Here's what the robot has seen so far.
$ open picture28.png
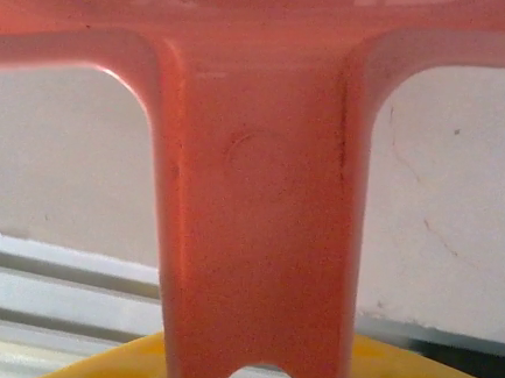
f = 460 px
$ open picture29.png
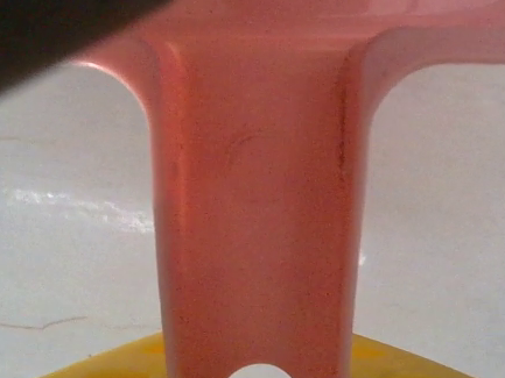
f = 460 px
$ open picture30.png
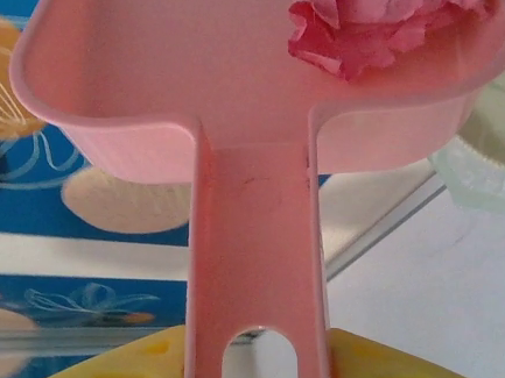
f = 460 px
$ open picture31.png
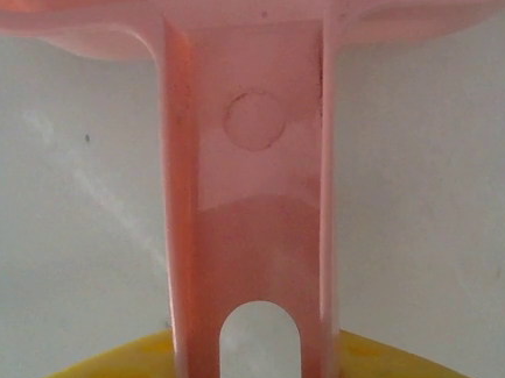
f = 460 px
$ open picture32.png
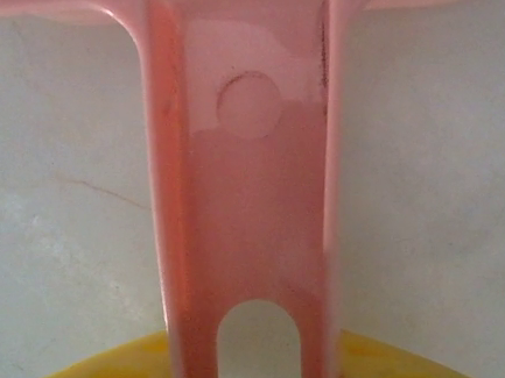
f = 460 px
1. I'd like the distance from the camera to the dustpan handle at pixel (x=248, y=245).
7.4 centimeters.
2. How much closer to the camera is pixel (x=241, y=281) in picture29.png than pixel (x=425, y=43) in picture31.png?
5.1 centimeters.
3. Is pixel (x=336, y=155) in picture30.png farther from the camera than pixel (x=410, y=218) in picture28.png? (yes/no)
No.
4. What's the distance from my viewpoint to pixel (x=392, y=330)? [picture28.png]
18.0 centimeters.
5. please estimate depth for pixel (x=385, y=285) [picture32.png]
9.6 centimeters.
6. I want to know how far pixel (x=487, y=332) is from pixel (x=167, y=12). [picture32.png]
8.8 centimeters.
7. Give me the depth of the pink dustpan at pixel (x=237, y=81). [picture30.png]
15.5 centimeters.
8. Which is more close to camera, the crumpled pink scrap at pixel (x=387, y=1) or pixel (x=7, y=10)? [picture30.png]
The crumpled pink scrap at pixel (x=387, y=1).
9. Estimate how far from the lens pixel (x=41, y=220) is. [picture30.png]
58.2 centimeters.
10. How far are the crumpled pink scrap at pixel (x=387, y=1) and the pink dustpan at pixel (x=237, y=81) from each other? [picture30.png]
5.6 centimeters.
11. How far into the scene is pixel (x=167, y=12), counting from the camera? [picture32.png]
6.8 centimeters.
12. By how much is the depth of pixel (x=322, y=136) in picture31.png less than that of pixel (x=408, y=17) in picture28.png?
2.6 centimeters.
